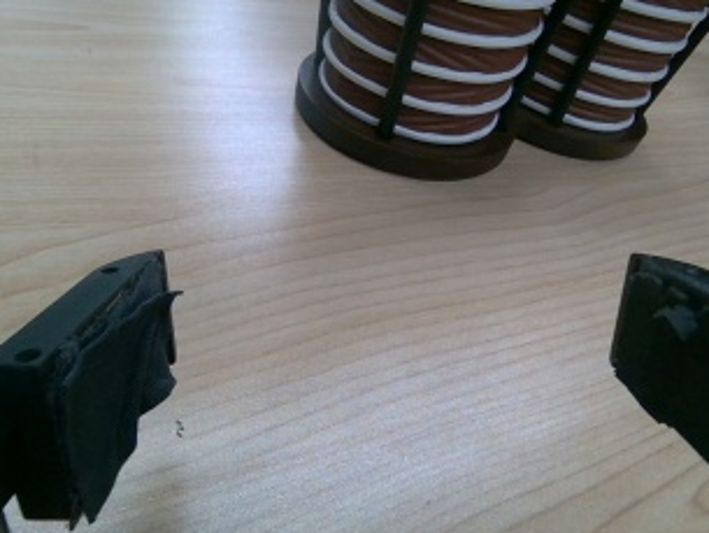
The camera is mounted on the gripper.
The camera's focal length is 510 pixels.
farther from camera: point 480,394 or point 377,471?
Point 480,394
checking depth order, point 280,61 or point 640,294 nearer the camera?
Point 640,294
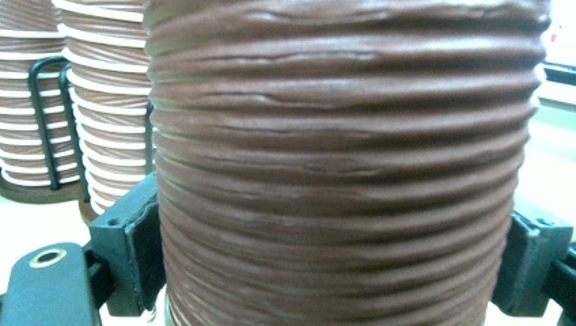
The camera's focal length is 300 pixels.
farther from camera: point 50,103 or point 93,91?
Point 50,103
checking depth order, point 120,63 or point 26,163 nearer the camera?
Point 120,63
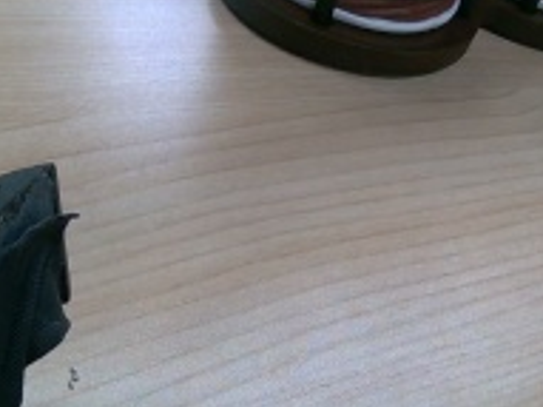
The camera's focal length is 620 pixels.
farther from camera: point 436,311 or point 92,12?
Point 92,12
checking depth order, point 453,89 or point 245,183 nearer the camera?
Point 245,183
